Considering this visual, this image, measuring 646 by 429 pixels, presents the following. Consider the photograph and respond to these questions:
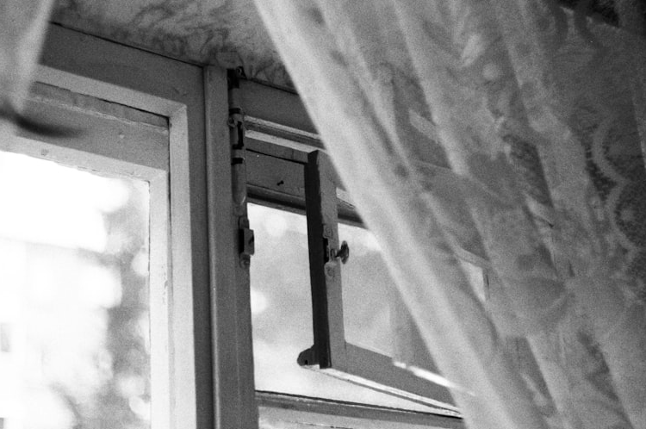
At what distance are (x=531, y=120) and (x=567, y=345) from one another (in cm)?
31

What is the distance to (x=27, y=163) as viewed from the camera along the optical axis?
1702mm

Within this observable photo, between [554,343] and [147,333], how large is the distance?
679 mm

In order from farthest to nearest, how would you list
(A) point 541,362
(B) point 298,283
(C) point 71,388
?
1. (B) point 298,283
2. (C) point 71,388
3. (A) point 541,362

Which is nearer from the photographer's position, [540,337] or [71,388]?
[540,337]

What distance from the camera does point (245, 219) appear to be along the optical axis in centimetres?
179

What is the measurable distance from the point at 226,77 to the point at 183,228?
0.31 m

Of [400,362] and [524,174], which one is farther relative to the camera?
[400,362]

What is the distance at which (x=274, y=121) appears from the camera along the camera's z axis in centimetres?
194

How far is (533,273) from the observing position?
134 centimetres

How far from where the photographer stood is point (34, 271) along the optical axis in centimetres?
161

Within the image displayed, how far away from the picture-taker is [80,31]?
1.76 meters

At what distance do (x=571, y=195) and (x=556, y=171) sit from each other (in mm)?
36

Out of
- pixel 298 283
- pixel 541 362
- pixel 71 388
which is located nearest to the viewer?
pixel 541 362

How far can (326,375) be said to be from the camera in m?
1.79

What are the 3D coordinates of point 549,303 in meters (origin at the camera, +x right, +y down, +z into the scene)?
(0.28, 0.11, 1.33)

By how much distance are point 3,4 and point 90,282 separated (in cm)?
59

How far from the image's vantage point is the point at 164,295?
1.73 m

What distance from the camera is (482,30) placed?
4.80ft

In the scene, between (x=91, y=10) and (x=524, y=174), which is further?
(x=91, y=10)

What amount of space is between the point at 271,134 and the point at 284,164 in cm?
6

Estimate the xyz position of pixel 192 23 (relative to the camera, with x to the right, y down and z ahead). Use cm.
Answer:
(-22, -32, 182)

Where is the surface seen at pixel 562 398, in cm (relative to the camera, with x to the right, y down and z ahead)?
(28, 22, 129)
